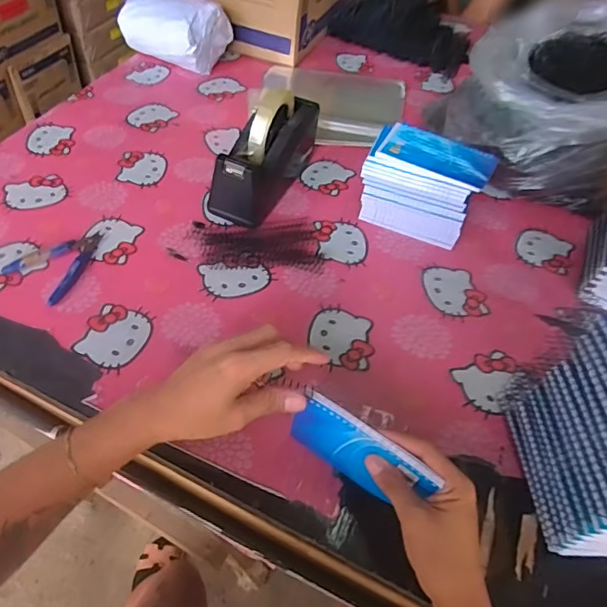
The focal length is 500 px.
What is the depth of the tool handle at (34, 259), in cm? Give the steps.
Endpoints: (0, 271), (78, 242)
True size ≈ 10.2 cm
Size in the image = √((78 − 0)² + (271 − 242)²) = 83 px
Distance = focal length × true size ÷ size in the image = 500 × 10.2 ÷ 83 = 61.4 cm
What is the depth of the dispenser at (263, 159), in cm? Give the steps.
Endpoints: (308, 99), (219, 218)
True size ≈ 20.1 cm
Size in the image = √((308 − 219)² + (218 − 99)²) = 149 px
Distance = focal length × true size ÷ size in the image = 500 × 20.1 ÷ 149 = 67.4 cm
